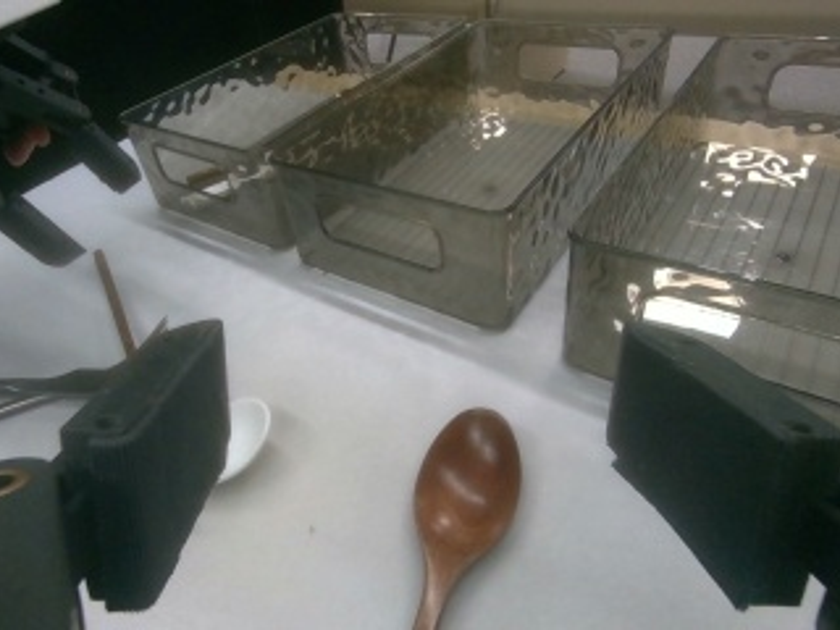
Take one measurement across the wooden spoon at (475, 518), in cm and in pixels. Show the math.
Real size ~ 3.7 cm
Edge pixels: (416, 518), (513, 518)
Size in pixels = 513 - 416 = 97 px
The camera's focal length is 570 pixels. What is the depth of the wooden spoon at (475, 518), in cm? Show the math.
Depth = focal length * real size / size in pixels = 570 * 3.7 / 97 = 21.7 cm
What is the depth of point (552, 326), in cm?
30.3
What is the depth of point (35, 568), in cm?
5.1
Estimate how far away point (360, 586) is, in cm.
21.9
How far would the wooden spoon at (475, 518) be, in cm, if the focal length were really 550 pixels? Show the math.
Depth = focal length * real size / size in pixels = 550 * 3.7 / 97 = 21.0 cm
